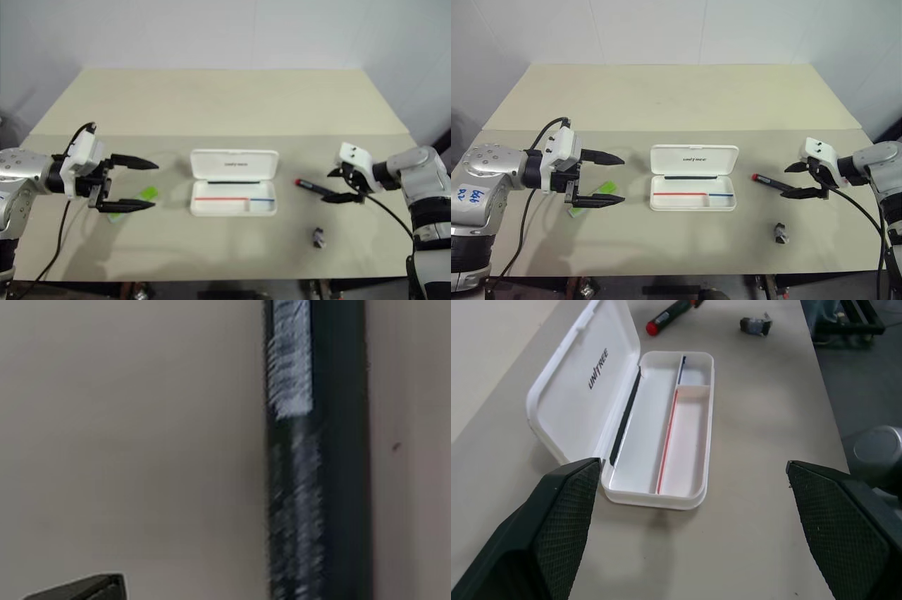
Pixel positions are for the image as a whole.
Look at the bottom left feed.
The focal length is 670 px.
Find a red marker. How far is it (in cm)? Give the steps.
Pixel: (315, 565)
Opposite edges: (271, 570), (374, 567)
Apparent span = √((374 - 271)² + (570 - 567)²) = 103 px
True span ≈ 1.9 cm
Depth = focal length · true span / apparent span = 670 · 1.9 / 103 = 12.4 cm
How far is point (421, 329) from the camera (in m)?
0.127
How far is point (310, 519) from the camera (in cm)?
11.8
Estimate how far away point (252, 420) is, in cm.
12.7
